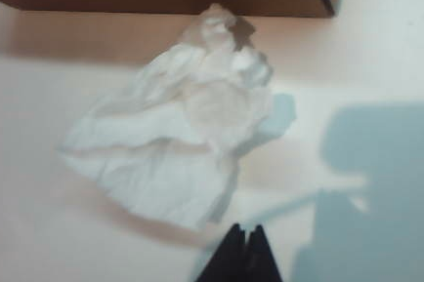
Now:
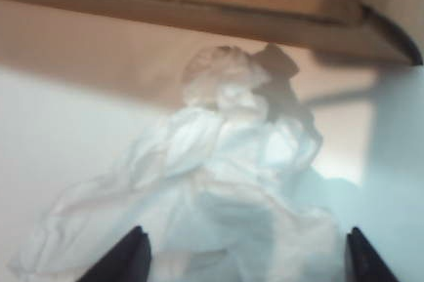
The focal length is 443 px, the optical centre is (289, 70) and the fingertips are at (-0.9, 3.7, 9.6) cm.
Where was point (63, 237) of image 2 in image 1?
[94, 131]
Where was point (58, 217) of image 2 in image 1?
[90, 118]
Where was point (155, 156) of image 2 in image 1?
[160, 77]
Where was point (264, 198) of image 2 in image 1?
[228, 86]
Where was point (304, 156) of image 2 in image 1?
[259, 74]
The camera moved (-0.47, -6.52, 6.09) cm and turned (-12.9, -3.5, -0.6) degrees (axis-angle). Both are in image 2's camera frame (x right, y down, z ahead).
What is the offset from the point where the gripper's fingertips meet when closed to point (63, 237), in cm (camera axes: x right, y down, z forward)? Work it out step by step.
In image 1: (94, 131)
Lens distortion: small
Without the rotation = (94, 131) rotated by (12.9, 3.5, 0.6) degrees = (126, 29)
Disparity in y = 29 − 237 = -208 px
Pixels from centre = 29 − 70 = -41 px
Depth = (focal length × move down − pixels from centre × move ahead) ÷ disparity = (443 × (-6.52) − (-41) × 6.09) ÷ (-208) = (-2888.36 − (-249.69)) ÷ (-208) = -2638.67 ÷ (-208) = 12.7 cm
Right of the camera = (x − centre x) × depth ÷ focal length = (63 − 289) × 12.7 ÷ 443 = -6.5 cm
Down from the camera = (y − centre y) × depth ÷ focal length = (237 − 70) × 12.7 ÷ 443 = 4.8 cm
Offset = (right, down, depth) − fingertips = (-6.5, 4.8, 12.7) − (-0.9, 3.7, 9.6) = (-5.6, 1.1, 3.1) cm
If I closed now, would that point be between the fingertips? no
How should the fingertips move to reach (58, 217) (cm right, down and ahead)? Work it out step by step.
In image 1: (90, 118)
Lens distortion: small
Without the rotation = (90, 118) rotated by (12.9, 3.5, 0.6) degrees = (122, 16)
Disparity in y = 16 − 217 = -201 px
Pixels from centre = 16 − 70 = -54 px
Depth = (focal length × move down − pixels from centre × move ahead) ÷ disparity = (443 × (-6.52) − (-54) × 6.09) ÷ (-201) = (-2888.36 − (-328.86)) ÷ (-201) = -2559.5 ÷ (-201) = 12.7 cm
Right of the camera = (x − centre x) × depth ÷ focal length = (58 − 289) × 12.7 ÷ 443 = -6.6 cm
Down from the camera = (y − centre y) × depth ÷ focal length = (217 − 70) × 12.7 ÷ 443 = 4.2 cm
Offset = (right, down, depth) − fingertips = (-6.6, 4.2, 12.7) − (-0.9, 3.7, 9.6) = (-5.7, 0.5, 3.1) cm
If I closed now, would that point be between the fingertips? no
